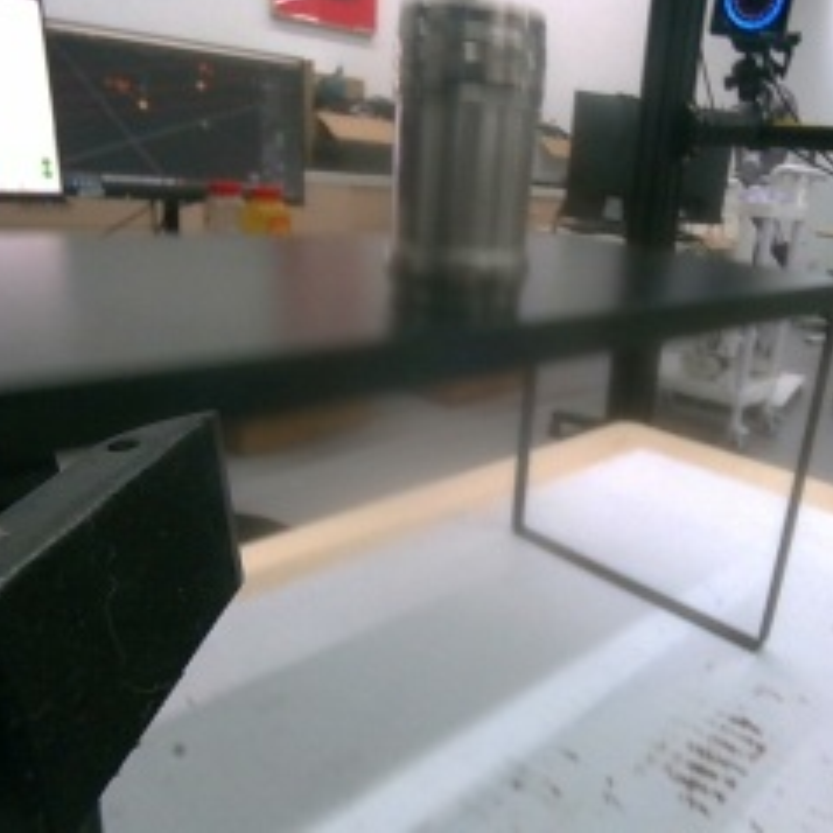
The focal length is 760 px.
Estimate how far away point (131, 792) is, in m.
0.311
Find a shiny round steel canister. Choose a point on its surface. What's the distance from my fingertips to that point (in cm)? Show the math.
Where the fingertips would meet: pixel (594, 464), depth ≈ 11.4 cm
Shiny round steel canister: pixel (470, 103), depth ≈ 19.6 cm
Ahead = object depth − fingertip depth = 19.6 − 11.4 = 8.2 cm
Right of the fingertips ≈ -2.5 cm
Down from the fingertips ≈ -8.8 cm
Total distance = √(ahead² + right² + down²) = √(8.2² + (-2.5)² + (-8.8)²) = 12.3 cm
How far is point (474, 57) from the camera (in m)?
0.192
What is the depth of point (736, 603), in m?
0.496
